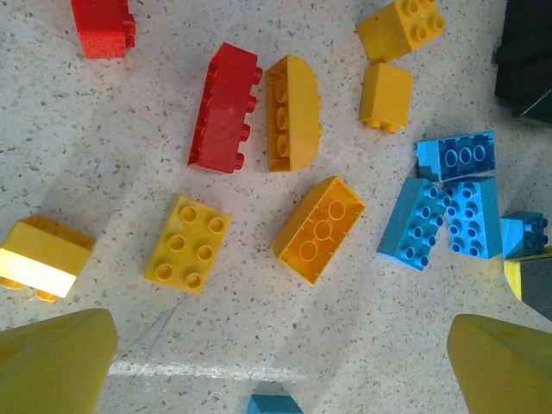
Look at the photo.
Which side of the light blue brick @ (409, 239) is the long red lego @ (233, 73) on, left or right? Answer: left
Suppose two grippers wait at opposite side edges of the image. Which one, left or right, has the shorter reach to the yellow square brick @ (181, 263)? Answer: left
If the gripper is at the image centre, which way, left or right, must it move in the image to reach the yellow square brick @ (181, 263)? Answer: left
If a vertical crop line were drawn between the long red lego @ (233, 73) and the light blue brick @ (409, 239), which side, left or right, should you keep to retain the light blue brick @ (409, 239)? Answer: right
